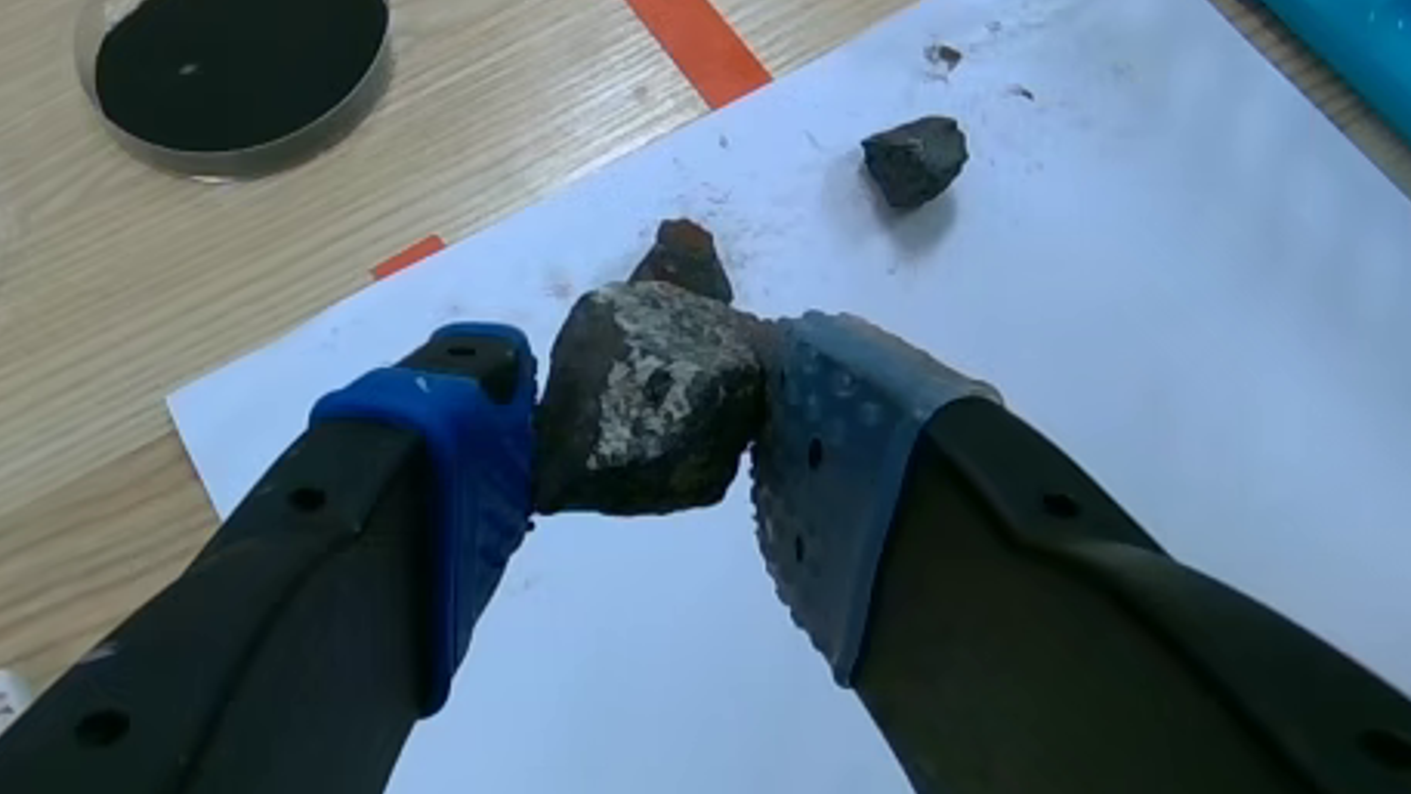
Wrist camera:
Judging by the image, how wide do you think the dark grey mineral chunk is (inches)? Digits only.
1.0
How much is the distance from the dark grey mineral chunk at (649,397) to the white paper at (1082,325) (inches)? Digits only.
7.7
